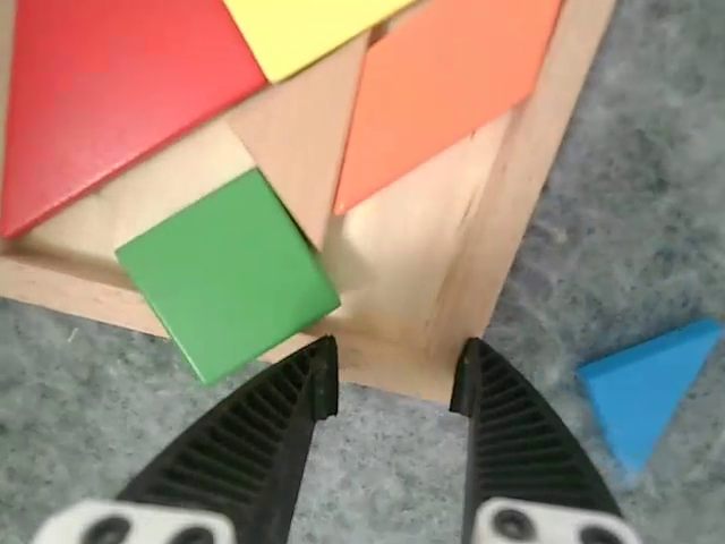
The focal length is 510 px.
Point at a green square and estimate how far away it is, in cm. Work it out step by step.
Position in the image: (228, 273)
Opposite edges: (159, 320), (302, 233)
Apparent span = sqrt((302 - 159)^2 + (320 - 233)^2) = 167 px
Physical span: about 3.7 cm
Distance = focal length * physical span / apparent span = 510 * 3.7 / 167 = 11.3 cm
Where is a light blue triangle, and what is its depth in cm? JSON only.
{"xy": [646, 380], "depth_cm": 13.1}
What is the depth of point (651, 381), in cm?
13.1
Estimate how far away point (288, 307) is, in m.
0.115
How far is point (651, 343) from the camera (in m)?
0.131
